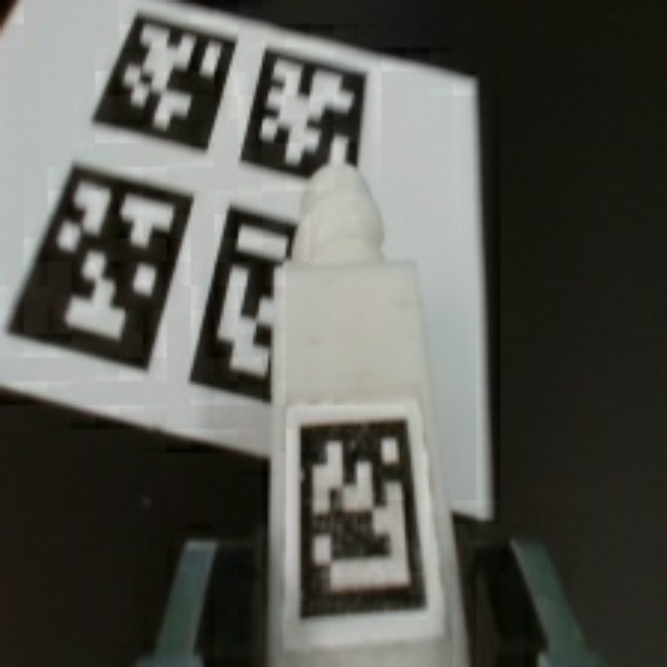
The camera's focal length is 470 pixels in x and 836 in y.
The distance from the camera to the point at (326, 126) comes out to 20.1cm.
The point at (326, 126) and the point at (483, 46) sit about 8.9cm from each other.
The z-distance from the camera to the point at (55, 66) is 20.0cm.
